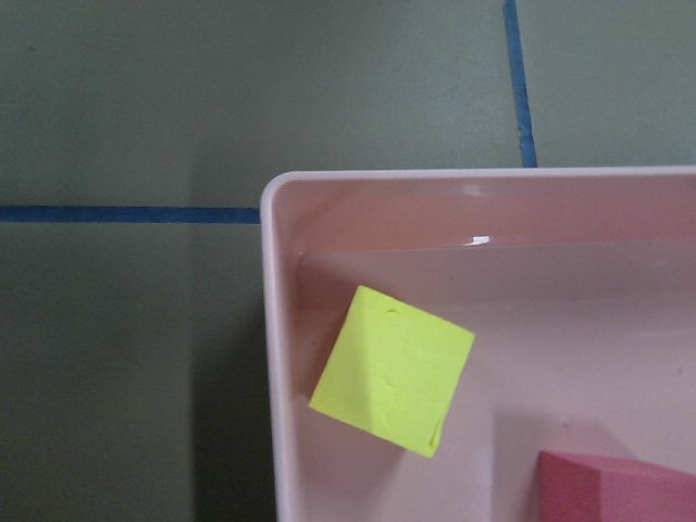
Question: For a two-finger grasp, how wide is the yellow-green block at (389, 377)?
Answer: Probably around 0.060 m.

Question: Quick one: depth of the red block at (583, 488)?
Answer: 0.249 m, roughly.

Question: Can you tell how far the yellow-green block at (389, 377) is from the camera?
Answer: I'd say 0.235 m.

